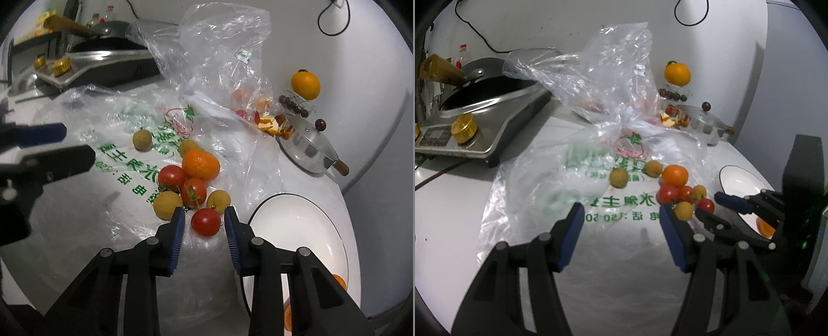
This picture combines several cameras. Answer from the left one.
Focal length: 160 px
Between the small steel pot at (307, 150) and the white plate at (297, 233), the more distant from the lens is the small steel pot.
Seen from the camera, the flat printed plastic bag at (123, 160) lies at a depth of 16.8 cm.
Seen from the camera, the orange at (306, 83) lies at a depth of 33.1 cm.
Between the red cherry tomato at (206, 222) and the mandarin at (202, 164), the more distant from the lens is the mandarin.
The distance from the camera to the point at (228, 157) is 20.7 cm.
